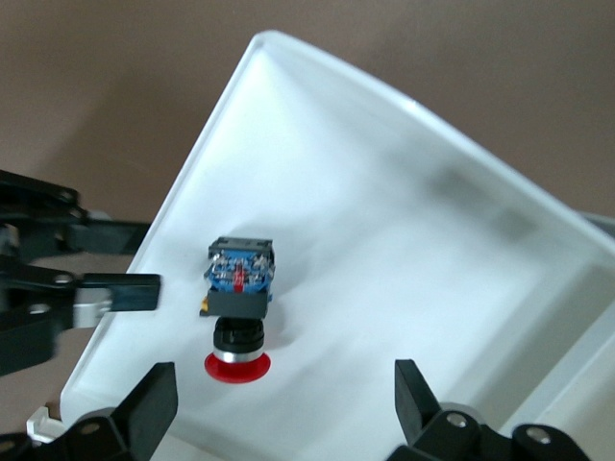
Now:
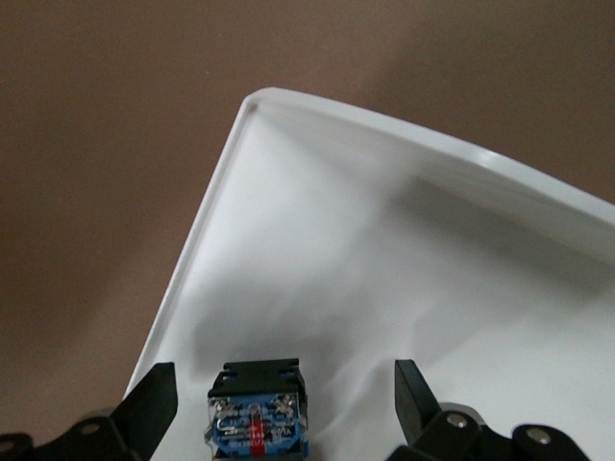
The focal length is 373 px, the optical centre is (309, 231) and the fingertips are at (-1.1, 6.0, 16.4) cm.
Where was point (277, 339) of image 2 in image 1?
[259, 227]
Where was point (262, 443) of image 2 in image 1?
[242, 284]
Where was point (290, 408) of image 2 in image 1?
[263, 264]
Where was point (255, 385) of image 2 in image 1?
[241, 246]
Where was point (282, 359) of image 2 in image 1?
[261, 239]
